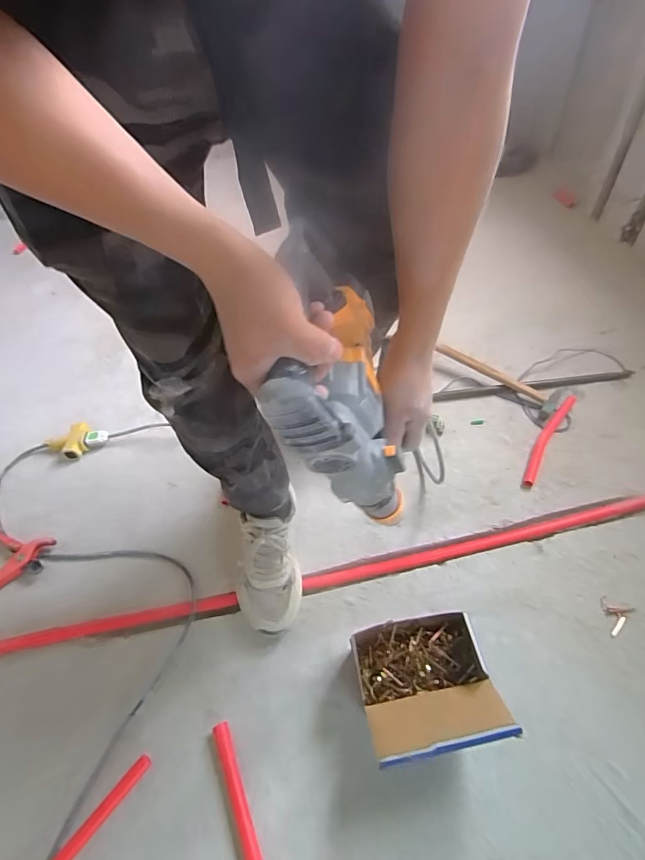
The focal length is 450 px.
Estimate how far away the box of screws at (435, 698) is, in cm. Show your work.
Endpoints: (376, 759), (520, 726)
Physical size ~ 21.0 cm
Size in pixels = sqrt((520 - 376)**2 + (759 - 726)**2) = 148 px
Depth = focal length * physical size / size in pixels = 450 * 21.0 / 148 = 63.9 cm
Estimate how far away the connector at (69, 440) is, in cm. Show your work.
Endpoints: (51, 451), (88, 425)
Physical size ~ 10.4 cm
Size in pixels = sqrt((88 - 51)**2 + (451 - 425)**2) = 45 px
Depth = focal length * physical size / size in pixels = 450 * 10.4 / 45 = 104.0 cm
